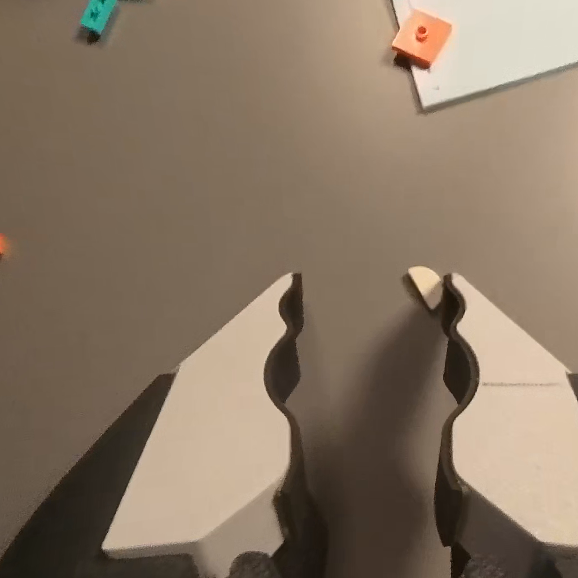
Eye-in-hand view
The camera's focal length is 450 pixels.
1. Is the camera more than 31 centimeters away from the point at (432, 426)? Return a boolean.
False
2. Is the point at (250, 114) more than 10 centimeters from where the picture was taken? Return a boolean.
True
3. Is the point at (446, 257) less than 7 centimeters away from where the picture was taken? Return a boolean.
False
4. Which one's further back, the point at (570, 499) or the point at (328, 267)? Reply in plain English.
It would be the point at (328, 267).
5. Estimate the true distance between the point at (283, 108) and the point at (328, 267). [centimetres] Reply in plain English.
They're about 6.4 centimeters apart.
6. Estimate how far from the lens the point at (283, 108) is. [centimetres] Reply in plain English.
Roughly 18.0 centimeters from the viewpoint.
